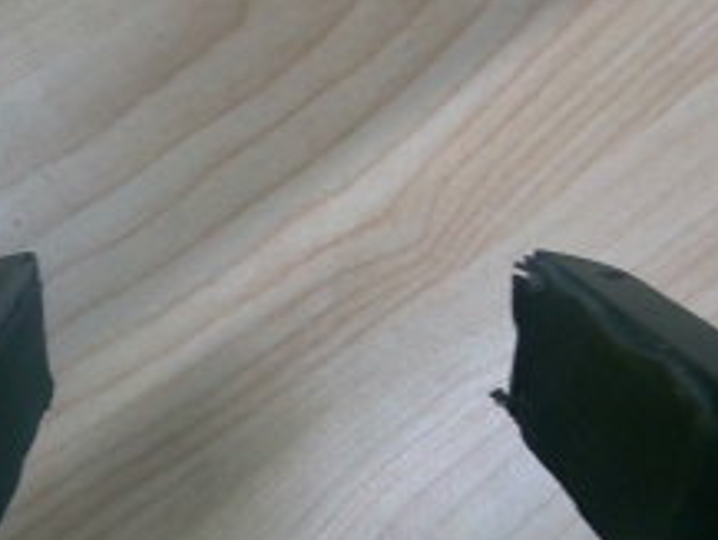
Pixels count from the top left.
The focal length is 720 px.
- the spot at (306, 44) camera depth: 165 mm
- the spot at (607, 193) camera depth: 179 mm
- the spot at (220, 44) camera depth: 159 mm
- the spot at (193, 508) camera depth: 132 mm
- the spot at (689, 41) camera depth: 199 mm
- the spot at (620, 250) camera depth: 176 mm
